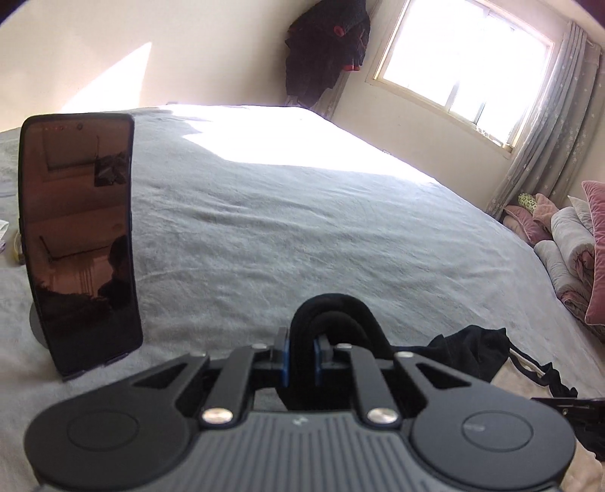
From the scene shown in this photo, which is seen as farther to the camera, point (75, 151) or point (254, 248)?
point (254, 248)

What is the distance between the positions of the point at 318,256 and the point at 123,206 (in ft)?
0.789

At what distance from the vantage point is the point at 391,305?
1.067ft

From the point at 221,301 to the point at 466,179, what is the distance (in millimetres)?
2499

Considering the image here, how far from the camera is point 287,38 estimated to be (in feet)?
5.517

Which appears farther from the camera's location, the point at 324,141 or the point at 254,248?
the point at 324,141

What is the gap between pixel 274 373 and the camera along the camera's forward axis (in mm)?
99

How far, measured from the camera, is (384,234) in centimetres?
47.4

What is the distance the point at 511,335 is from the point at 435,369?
434 millimetres

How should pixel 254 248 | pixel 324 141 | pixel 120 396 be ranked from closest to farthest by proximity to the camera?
pixel 120 396, pixel 254 248, pixel 324 141

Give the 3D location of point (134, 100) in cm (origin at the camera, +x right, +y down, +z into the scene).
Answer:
(-86.5, -87.1, 110.0)

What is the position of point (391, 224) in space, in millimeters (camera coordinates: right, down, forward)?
(179, -82, 530)

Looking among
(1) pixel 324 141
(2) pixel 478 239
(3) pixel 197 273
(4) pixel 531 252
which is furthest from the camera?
(4) pixel 531 252

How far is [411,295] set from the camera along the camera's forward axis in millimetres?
359

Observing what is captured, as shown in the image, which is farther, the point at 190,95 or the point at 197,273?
the point at 190,95

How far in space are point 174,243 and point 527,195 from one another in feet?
7.945

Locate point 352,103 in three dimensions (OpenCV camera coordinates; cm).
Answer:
(47.4, -146.6, 221.3)

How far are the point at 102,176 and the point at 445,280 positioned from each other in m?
0.474

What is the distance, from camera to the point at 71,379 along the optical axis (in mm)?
135

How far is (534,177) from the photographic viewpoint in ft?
5.401

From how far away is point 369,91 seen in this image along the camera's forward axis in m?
2.106

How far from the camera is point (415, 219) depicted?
61.8 cm

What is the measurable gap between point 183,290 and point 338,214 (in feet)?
1.011
